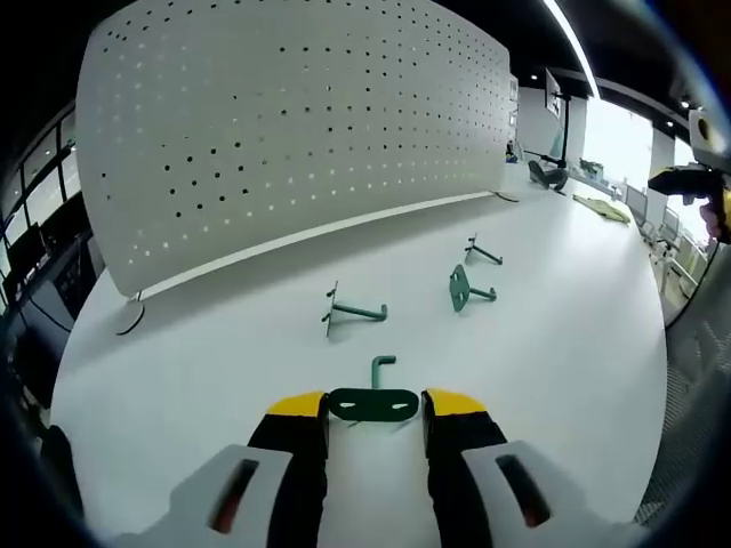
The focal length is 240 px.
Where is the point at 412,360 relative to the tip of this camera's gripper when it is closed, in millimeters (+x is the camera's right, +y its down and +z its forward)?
(29, 1, 21)

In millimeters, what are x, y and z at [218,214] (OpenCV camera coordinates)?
(-161, -69, 212)

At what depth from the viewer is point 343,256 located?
0.823 feet

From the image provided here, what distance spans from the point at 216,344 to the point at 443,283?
197mm

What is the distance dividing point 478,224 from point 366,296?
22.7 cm

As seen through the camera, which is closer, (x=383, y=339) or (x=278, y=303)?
(x=383, y=339)

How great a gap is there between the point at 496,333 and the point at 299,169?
25.0cm

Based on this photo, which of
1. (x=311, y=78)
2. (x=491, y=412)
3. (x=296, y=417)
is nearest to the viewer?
(x=296, y=417)

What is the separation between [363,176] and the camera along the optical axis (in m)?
0.29

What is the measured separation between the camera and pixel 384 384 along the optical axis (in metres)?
0.13

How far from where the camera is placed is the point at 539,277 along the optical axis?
21.5cm

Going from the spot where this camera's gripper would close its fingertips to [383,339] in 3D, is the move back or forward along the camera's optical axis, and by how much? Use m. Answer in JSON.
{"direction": "forward", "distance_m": 0.036}

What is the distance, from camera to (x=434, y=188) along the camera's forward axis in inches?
14.61

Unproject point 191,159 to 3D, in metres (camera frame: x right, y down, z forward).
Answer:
(-0.175, -0.117, 0.165)

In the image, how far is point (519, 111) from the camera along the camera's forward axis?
11.058 ft

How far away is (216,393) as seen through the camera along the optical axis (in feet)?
0.39

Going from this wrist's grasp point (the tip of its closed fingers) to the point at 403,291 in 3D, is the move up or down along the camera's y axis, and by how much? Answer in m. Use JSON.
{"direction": "up", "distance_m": 0.040}

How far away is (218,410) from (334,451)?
2.95 inches

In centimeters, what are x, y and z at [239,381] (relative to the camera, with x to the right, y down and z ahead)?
(-8.4, 6.5, 12.8)

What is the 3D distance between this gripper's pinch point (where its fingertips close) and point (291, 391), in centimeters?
4.7

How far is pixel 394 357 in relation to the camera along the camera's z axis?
0.15m

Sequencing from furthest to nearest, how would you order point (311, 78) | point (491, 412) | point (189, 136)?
point (311, 78), point (189, 136), point (491, 412)

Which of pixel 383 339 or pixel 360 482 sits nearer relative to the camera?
pixel 360 482

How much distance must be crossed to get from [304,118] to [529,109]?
5647 millimetres

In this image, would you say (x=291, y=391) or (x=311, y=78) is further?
(x=311, y=78)

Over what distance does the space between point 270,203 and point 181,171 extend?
0.360 ft

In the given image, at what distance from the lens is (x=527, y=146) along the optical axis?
3555 millimetres
